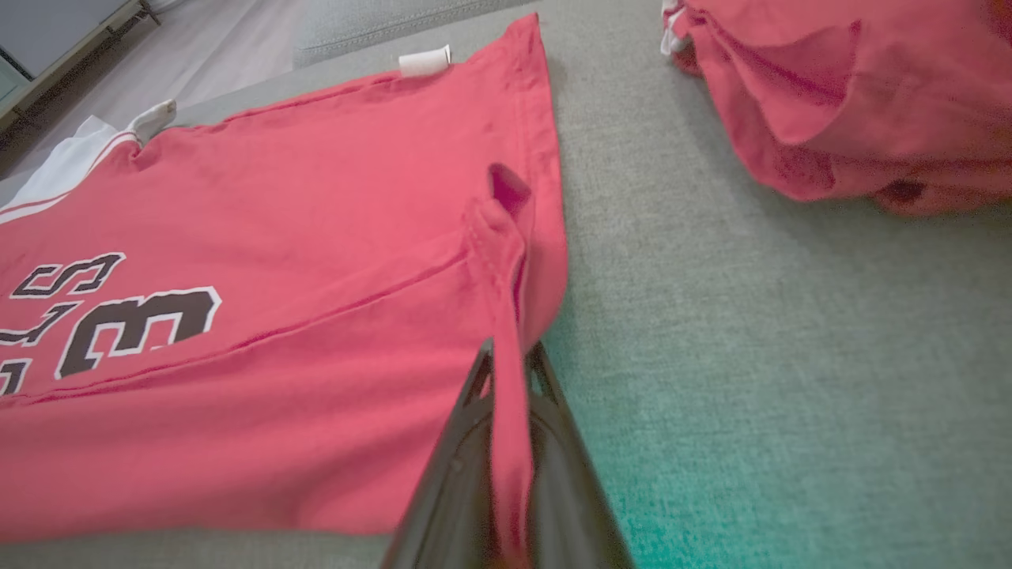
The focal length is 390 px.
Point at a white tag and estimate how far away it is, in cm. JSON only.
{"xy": [420, 64], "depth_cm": 21.1}
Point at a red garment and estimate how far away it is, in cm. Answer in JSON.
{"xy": [300, 247], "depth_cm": 16.0}
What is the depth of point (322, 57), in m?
0.45
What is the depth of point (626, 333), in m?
0.12
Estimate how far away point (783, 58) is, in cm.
10.9
